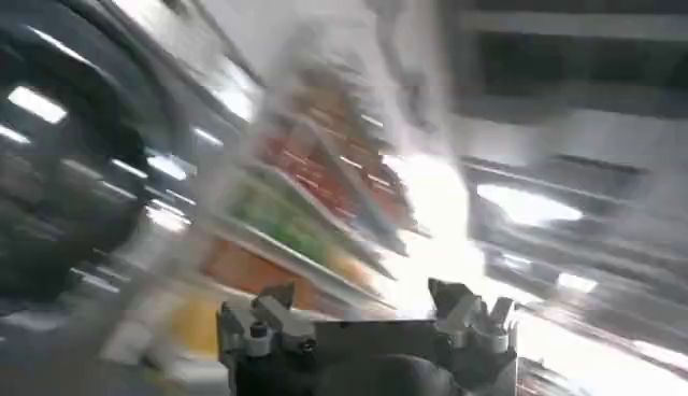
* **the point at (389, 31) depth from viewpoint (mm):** 2625
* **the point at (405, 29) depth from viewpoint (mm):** 2765
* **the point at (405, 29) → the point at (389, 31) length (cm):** 22
